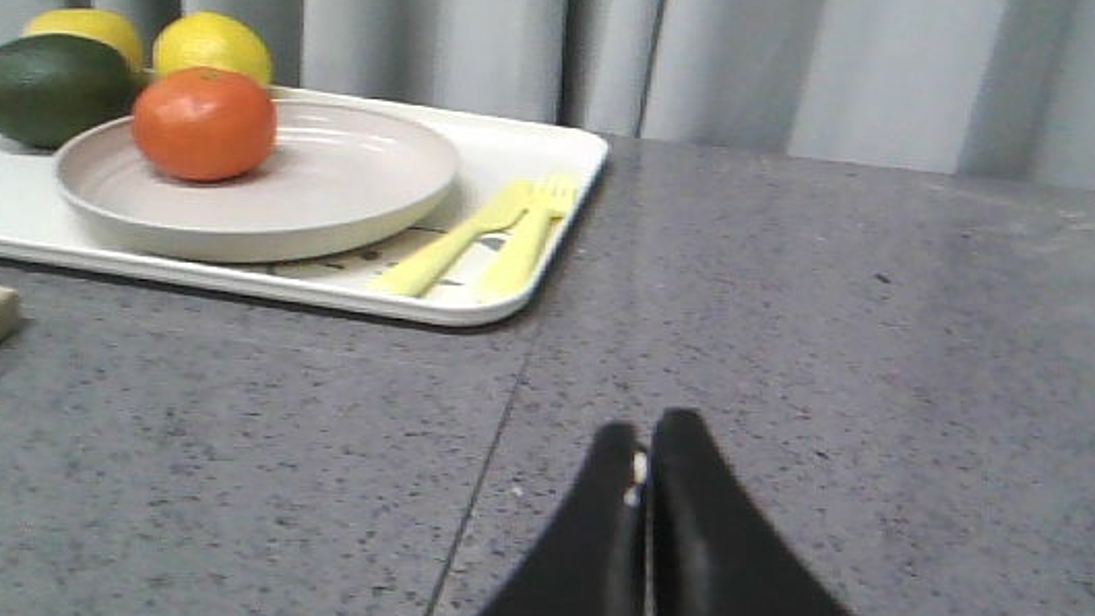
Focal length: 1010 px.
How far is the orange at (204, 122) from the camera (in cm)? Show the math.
True size ≈ 6.0 cm
Edges: (204, 69), (204, 180)
Size in the image = 180 - 69 = 111 px
Distance = focal length * true size / size in the image = 1010 * 6.0 / 111 = 54.6 cm
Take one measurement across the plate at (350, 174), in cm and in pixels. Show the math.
True size ≈ 18.9 cm
Edges: (71, 205), (457, 159)
Size in the image = sqrt((457 - 71)^2 + (205 - 159)^2) = 389 px
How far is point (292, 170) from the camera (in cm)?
59.7
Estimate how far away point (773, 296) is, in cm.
51.1
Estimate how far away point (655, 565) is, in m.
0.091
